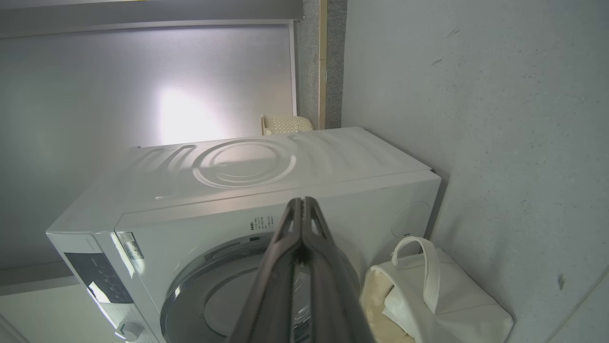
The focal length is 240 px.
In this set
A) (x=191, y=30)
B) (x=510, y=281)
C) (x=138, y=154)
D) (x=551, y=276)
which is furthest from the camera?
(x=191, y=30)

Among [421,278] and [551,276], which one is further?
[421,278]

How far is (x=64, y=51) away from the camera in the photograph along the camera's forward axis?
0.976 m

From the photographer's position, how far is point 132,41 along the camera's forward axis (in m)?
1.043

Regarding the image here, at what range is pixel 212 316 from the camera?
1.993 feet

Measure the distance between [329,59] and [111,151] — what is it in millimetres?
1192

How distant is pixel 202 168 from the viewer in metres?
0.574

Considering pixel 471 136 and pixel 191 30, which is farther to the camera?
pixel 191 30

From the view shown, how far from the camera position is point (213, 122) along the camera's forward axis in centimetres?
128.9

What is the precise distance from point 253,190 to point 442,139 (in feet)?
1.579

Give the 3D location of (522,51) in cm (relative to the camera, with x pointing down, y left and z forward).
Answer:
(-20.9, -38.5, 38.4)

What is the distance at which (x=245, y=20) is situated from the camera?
1064mm

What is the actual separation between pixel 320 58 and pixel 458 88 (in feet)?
2.135

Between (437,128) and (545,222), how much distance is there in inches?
11.75

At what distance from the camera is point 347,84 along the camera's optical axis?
1.050 meters

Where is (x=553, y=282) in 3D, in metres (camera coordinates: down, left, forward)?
(0.187, -0.428, 0.368)

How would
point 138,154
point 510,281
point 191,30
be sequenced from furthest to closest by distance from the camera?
point 191,30, point 138,154, point 510,281

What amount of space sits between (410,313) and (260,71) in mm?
1231

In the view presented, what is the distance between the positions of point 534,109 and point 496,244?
27.1cm

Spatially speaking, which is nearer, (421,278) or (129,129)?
(421,278)

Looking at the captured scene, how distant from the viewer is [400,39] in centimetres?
69.0

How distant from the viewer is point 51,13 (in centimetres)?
86.3

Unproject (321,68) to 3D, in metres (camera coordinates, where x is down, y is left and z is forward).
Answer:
(-0.459, -0.090, 1.043)
